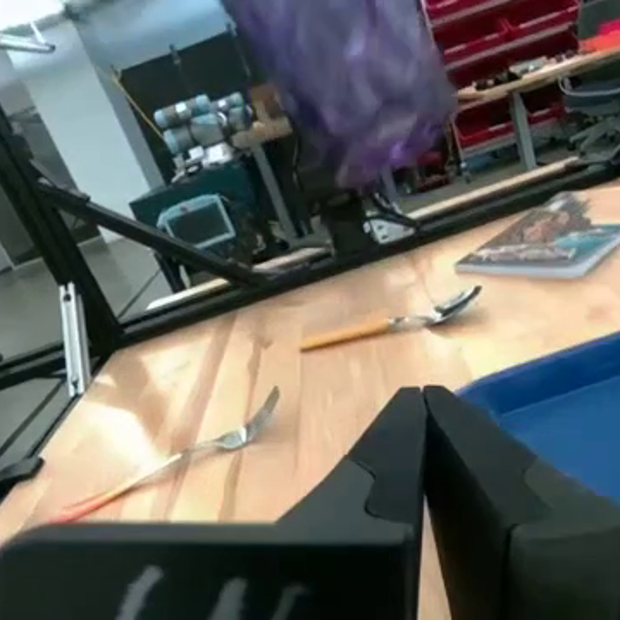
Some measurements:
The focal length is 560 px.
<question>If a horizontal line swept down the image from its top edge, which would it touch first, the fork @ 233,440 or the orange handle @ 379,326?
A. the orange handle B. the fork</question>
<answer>A</answer>
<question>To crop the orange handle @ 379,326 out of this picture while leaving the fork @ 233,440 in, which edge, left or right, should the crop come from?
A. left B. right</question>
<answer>B</answer>
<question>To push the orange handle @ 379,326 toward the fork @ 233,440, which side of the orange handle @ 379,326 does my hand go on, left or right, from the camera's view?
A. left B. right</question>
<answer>B</answer>
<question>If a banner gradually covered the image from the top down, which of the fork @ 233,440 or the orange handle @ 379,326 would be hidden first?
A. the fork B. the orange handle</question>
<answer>B</answer>
